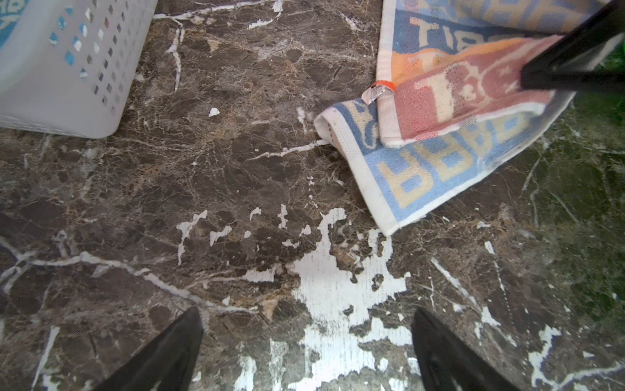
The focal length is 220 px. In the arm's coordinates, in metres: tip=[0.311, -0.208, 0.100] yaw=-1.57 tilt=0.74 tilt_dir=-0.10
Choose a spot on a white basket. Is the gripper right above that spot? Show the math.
White basket: pixel (70, 52)
Spot straight below the gripper: (292, 292)
Offset right in the image ~ -0.135 m
Offset up in the image ~ 0.136 m
Image right, in the arm's axes = (cos(yaw), sin(yaw)) = (cos(-1.57), sin(-1.57)) = (0.001, -1.000)
Image up, in the arm's axes = (-sin(yaw), cos(yaw)) = (1.000, 0.001)
Move = offset right * image right + offset up * image up = -0.135 * (0.001, -1.000) + 0.136 * (1.000, 0.001) = (0.136, 0.135) m
Goal = tip + move = (0.311, -0.208) + (0.136, 0.135) = (0.447, -0.073) m
Distance to move = sqrt(0.136**2 + 0.135**2) = 0.192 m
Lined up (within 0.02 m)? 0.192 >= 0.02, so no
